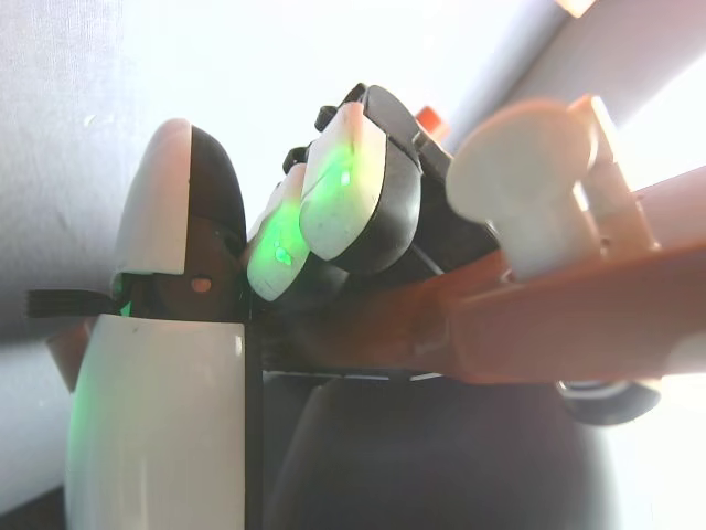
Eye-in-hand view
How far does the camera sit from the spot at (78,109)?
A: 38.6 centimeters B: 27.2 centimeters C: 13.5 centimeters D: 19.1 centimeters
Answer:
C
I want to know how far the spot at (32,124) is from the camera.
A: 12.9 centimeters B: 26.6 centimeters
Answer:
A
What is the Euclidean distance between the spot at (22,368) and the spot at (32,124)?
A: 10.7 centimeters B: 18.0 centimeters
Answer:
B
